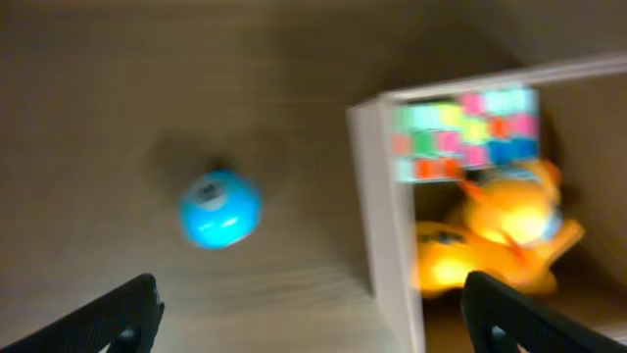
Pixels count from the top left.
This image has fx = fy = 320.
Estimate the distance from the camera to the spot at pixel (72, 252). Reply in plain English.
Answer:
The spot at pixel (72, 252) appears at a camera distance of 28.1 centimeters.
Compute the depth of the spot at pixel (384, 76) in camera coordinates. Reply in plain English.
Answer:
The range from the camera to the spot at pixel (384, 76) is 28.4 centimeters.
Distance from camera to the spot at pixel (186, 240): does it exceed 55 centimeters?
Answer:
no
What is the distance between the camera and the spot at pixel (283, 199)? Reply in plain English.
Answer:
Seen from the camera, the spot at pixel (283, 199) lies at a depth of 29.1 centimeters.
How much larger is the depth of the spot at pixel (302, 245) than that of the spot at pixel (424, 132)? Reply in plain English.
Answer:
Relative to the camera, the spot at pixel (302, 245) is deeper than the spot at pixel (424, 132) by 6.6 centimeters.
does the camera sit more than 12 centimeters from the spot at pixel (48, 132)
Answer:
yes
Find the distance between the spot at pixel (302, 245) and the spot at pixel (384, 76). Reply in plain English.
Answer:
The spot at pixel (302, 245) and the spot at pixel (384, 76) are 17.1 centimeters apart.
